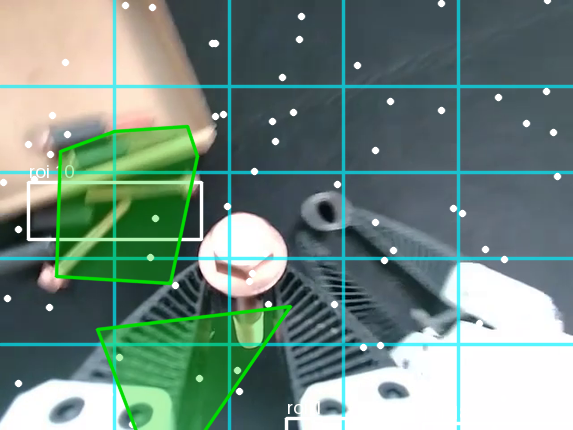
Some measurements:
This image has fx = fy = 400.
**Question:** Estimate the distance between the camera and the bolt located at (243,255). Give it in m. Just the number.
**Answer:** 0.101

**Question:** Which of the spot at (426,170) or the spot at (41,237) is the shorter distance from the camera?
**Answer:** spot at (41,237)

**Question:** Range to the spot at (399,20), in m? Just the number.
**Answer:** 0.327

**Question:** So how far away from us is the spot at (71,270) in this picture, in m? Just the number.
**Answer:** 0.274

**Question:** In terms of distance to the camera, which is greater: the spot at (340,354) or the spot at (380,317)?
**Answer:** spot at (380,317)

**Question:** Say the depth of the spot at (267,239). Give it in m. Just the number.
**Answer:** 0.104

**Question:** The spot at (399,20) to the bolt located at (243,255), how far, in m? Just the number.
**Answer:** 0.299

